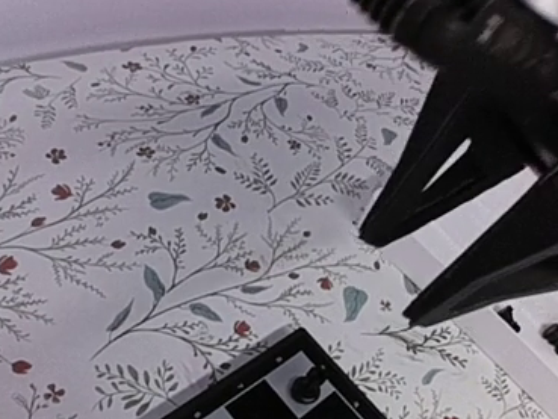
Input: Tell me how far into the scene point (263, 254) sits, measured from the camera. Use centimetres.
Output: ~38.1 centimetres.
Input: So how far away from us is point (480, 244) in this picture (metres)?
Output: ~0.162 metres.
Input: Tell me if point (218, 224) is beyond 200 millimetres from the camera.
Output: Yes.
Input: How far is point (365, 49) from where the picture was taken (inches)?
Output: ~26.1 inches.
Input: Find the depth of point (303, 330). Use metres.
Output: ~0.327 metres.
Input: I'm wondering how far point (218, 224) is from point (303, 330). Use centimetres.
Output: ~10.9 centimetres.
